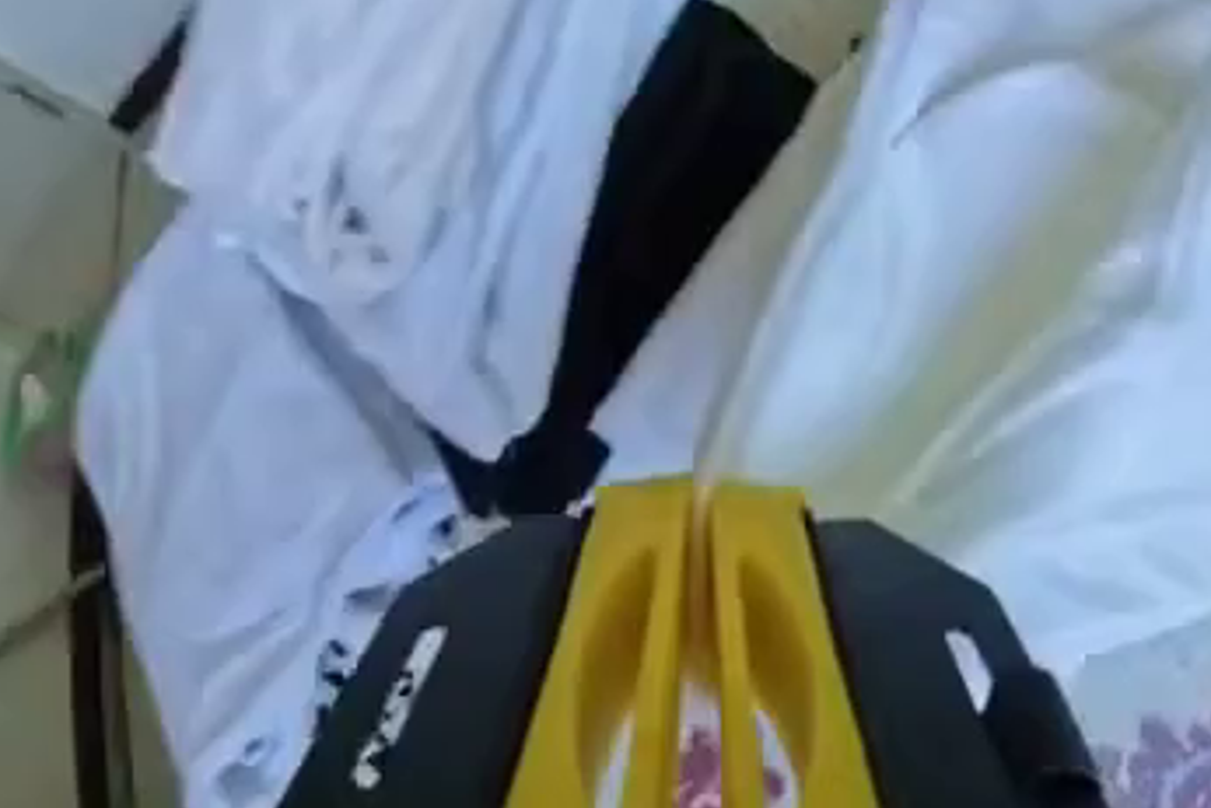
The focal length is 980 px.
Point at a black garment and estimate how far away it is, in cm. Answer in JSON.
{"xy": [712, 106], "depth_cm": 27.9}
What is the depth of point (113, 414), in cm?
47.0
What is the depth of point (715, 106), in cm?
27.9
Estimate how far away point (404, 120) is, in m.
0.25
